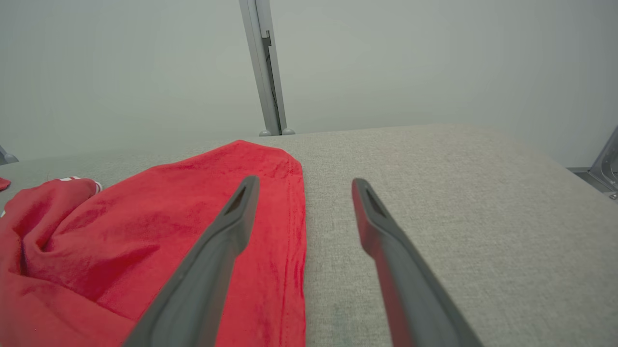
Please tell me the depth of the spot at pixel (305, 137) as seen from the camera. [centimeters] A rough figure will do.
39 centimeters.
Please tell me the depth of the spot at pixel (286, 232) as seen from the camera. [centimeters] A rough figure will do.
20 centimeters.
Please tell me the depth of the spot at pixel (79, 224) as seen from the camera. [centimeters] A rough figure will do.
19 centimeters.
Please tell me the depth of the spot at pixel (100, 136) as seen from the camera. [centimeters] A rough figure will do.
72 centimeters.
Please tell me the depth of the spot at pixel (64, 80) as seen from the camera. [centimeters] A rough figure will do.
62 centimeters.
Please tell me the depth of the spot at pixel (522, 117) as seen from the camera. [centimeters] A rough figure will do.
62 centimeters.
